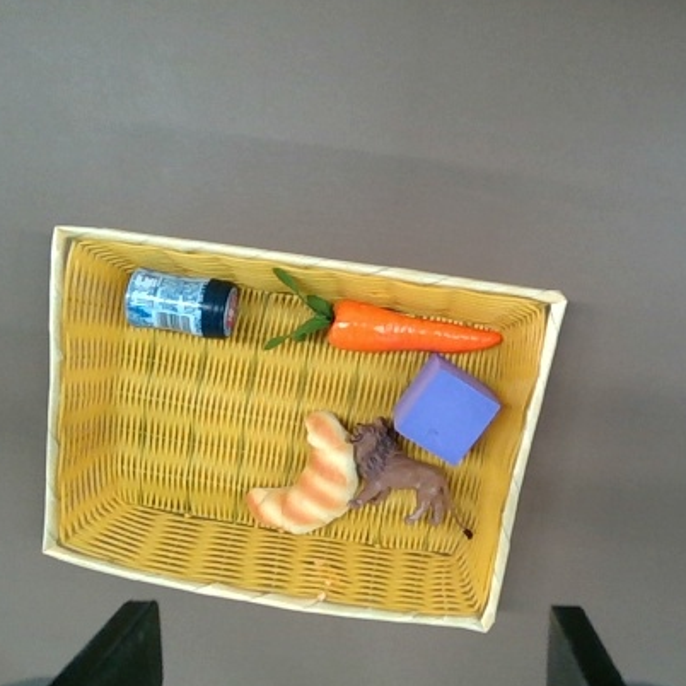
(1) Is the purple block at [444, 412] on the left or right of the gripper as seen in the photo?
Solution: right
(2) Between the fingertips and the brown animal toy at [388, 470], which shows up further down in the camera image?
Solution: the fingertips
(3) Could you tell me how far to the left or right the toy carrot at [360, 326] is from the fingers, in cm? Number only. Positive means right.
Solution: -2.1
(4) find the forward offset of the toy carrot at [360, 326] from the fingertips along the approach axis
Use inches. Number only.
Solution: 15.0
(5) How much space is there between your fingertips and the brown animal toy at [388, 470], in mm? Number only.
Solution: 408
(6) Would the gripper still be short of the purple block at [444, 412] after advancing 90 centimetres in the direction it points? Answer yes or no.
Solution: no
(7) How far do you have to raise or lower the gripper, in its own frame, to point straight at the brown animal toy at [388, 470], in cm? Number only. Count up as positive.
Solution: -6.5
